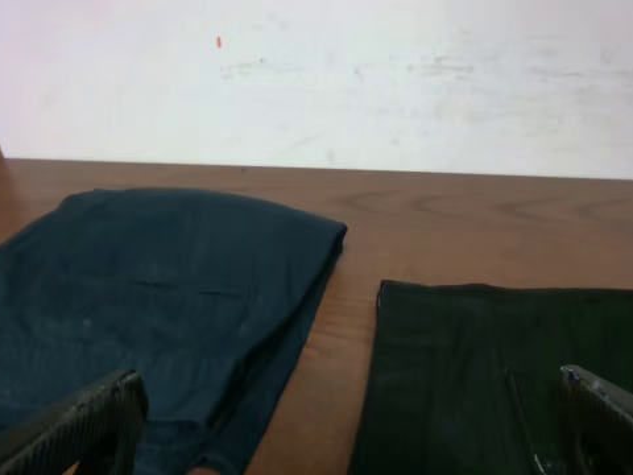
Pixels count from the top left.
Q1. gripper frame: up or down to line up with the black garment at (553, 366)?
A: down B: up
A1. A

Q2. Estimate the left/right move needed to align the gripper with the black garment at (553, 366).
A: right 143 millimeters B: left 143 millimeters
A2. A

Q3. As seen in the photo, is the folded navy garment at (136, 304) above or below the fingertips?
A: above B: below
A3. A

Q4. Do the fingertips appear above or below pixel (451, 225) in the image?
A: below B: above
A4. A

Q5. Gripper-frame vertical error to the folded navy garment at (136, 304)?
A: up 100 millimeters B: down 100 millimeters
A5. B

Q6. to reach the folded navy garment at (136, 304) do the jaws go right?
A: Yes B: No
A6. B

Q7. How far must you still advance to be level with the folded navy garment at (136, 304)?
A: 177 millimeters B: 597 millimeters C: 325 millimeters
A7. A

